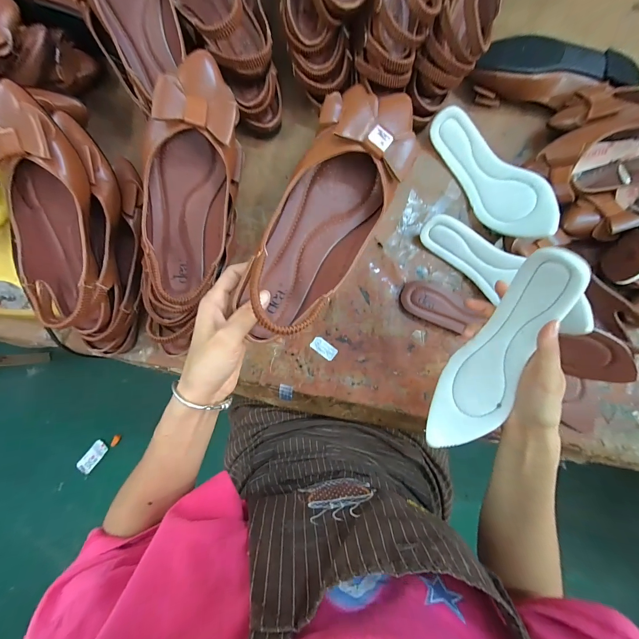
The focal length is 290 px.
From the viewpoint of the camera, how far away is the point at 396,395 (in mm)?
433

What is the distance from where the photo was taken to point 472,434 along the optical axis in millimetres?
324

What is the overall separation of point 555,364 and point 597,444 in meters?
0.283

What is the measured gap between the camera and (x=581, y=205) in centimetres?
41.2

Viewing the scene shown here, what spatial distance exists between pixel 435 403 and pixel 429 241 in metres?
0.234

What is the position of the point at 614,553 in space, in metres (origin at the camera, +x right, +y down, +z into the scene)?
(1.306, 1.036, 1.277)

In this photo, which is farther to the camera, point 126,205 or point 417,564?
point 126,205

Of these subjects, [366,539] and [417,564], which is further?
[366,539]

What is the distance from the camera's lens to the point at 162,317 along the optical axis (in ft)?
1.234

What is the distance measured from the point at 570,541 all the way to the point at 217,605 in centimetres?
200.8

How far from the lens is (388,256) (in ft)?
1.461

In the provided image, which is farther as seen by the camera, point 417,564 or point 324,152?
point 324,152

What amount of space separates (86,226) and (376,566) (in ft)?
1.378

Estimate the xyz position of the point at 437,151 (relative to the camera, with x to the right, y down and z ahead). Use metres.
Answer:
(0.181, -0.258, 0.445)

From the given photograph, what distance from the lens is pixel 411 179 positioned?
44.3 cm

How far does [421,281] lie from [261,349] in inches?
10.42

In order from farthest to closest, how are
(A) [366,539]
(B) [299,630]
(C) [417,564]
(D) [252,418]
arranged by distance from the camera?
1. (D) [252,418]
2. (A) [366,539]
3. (C) [417,564]
4. (B) [299,630]

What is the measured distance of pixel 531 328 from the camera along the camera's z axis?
29.0cm

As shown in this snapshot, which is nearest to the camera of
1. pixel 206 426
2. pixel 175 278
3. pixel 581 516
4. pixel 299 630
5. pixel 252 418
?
pixel 299 630

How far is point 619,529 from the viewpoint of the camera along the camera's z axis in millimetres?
1229

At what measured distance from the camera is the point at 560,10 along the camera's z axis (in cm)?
48.7

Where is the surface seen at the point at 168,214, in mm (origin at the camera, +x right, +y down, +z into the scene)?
(-174, -122, 334)

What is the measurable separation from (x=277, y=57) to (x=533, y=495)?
694mm
